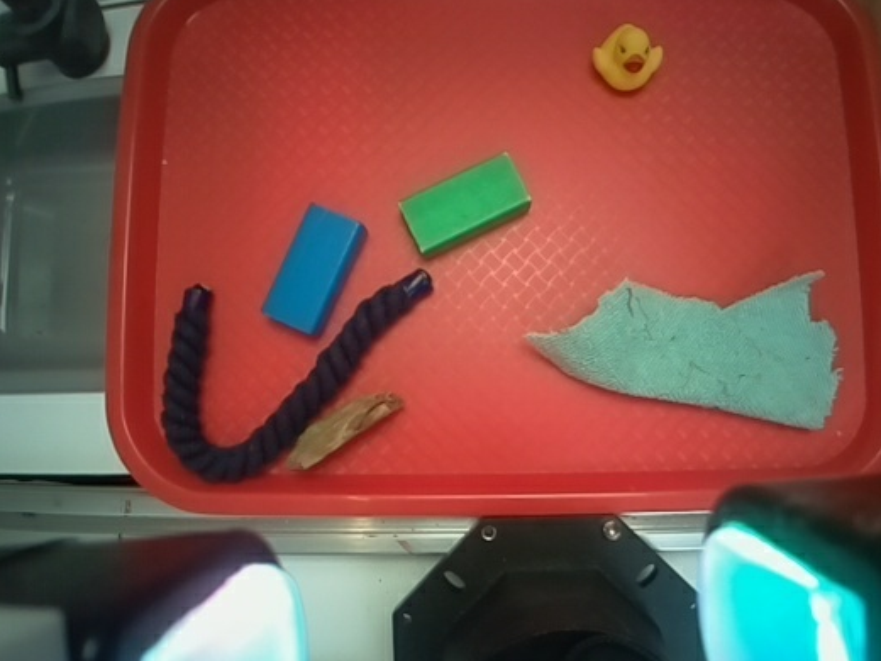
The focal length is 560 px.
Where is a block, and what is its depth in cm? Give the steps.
Position in the image: (471, 202)
Endpoints: (410, 231), (521, 180)
Size in pixels = √((521 − 410)² + (231 − 180)²) = 122 px
Physical size ≈ 6.2 cm
Distance = focal length × physical size ÷ size in pixels = 560 × 6.2 ÷ 122 = 28.5 cm
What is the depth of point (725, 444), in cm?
28.6
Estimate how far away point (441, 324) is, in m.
0.286
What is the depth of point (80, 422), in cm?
29.3
